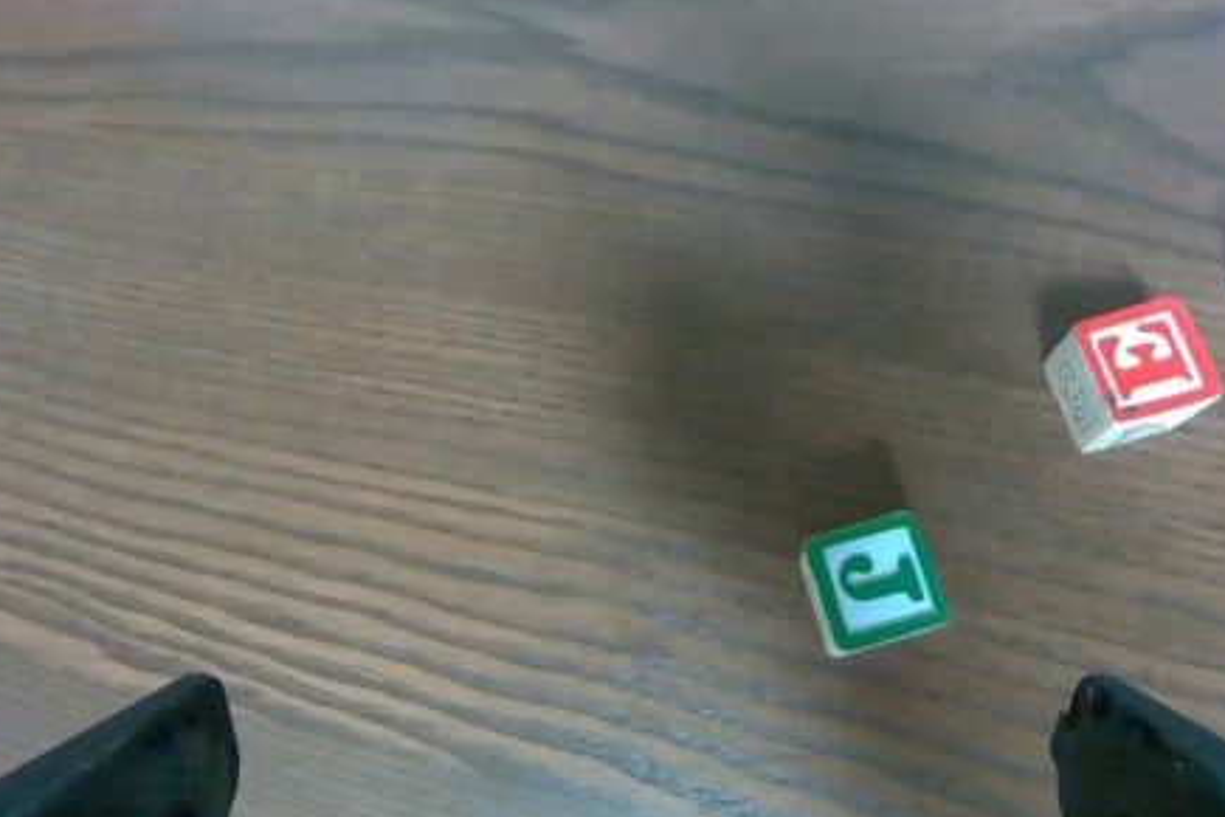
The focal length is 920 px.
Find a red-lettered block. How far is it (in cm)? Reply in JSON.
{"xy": [1127, 367], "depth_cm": 24.1}
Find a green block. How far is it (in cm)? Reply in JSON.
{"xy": [865, 562], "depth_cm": 23.5}
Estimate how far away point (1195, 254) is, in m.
0.28
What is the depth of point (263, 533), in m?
0.29
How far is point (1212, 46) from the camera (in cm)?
29.8
